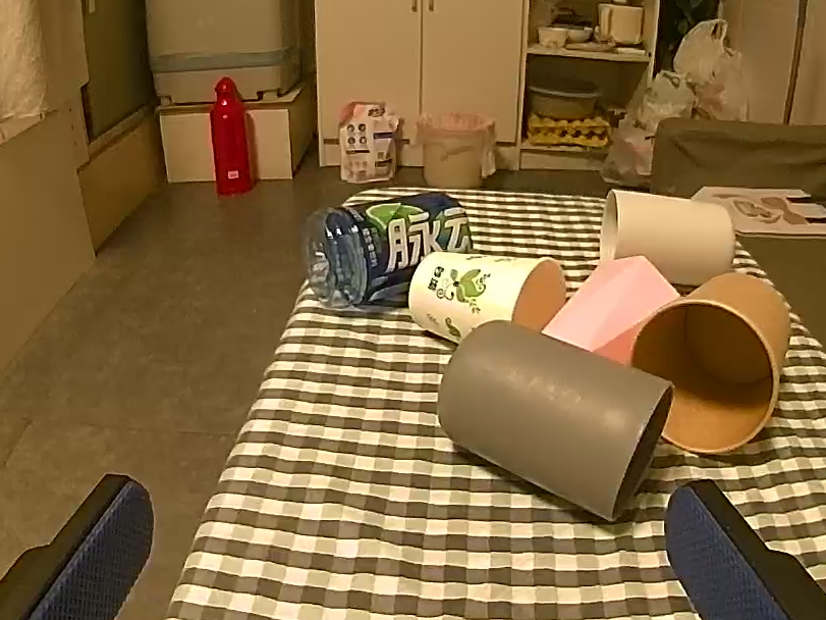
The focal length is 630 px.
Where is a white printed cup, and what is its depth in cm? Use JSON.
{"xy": [479, 294], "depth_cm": 36.0}
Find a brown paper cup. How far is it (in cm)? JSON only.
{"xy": [713, 361], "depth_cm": 36.9}
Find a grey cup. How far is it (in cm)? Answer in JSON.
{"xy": [551, 419], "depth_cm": 26.5}
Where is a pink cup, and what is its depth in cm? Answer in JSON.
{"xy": [609, 309], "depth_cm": 34.0}
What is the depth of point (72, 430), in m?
1.020
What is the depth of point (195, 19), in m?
1.804
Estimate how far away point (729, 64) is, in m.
1.886
